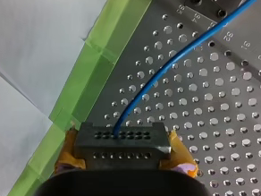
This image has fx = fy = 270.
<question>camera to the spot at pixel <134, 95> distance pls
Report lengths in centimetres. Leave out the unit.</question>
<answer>33.3</answer>
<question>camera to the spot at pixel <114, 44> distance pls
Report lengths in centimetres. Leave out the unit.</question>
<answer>33.4</answer>
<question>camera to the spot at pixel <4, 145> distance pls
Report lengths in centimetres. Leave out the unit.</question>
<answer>41.2</answer>
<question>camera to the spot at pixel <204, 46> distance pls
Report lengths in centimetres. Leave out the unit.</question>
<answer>30.2</answer>
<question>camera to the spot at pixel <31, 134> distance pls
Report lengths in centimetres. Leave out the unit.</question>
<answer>39.0</answer>
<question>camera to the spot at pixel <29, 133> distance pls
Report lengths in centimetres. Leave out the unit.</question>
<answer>39.1</answer>
